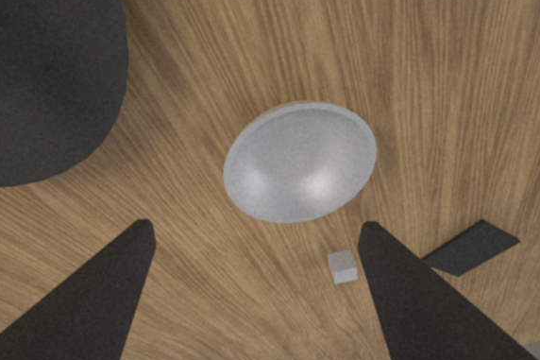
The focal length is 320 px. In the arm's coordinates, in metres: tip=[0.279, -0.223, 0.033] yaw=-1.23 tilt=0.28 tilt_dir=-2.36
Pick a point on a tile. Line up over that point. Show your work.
Tile: at (470, 248)
Spot straight below the gripper: (242, 139)
Gap right in the picture: about 0.205 m
Gap up in the picture: about -0.145 m
Picture right, in the arm's axes = (cos(yaw), sin(yaw)) = (cos(-1.23), sin(-1.23)) = (0.334, -0.942)
Picture up, in the arm's axes = (-sin(yaw), cos(yaw)) = (0.942, 0.334)
Move = gap right * picture right + gap up * picture up = 0.205 * (0.334, -0.942) + (-0.145) * (0.942, 0.334) = (-0.068, -0.242) m
New position = tip + move = (0.279, -0.223) + (-0.068, -0.242) = (0.211, -0.465) m
Length of the move = sqrt((-0.068)^2 + (-0.242)^2) = 0.251 m
Lined up before the move (within 0.02 m)? 0.251 >= 0.02, so no
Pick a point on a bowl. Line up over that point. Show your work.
Bowl: at (299, 162)
Spot straight below the gripper: (242, 139)
Gap right in the picture: about 0.036 m
Gap up in the picture: about -0.029 m
Picture right, in the arm's axes = (cos(yaw), sin(yaw)) = (cos(-1.23), sin(-1.23)) = (0.334, -0.942)
Picture up, in the arm's axes = (-sin(yaw), cos(yaw)) = (0.942, 0.334)
Move = gap right * picture right + gap up * picture up = 0.036 * (0.334, -0.942) + (-0.029) * (0.942, 0.334) = (-0.015, -0.044) m
New position = tip + move = (0.279, -0.223) + (-0.015, -0.044) = (0.264, -0.267) m
Length of the move = sqrt((-0.015)^2 + (-0.044)^2) = 0.046 m
Lined up before the move (within 0.02 m)? 0.046 >= 0.02, so no
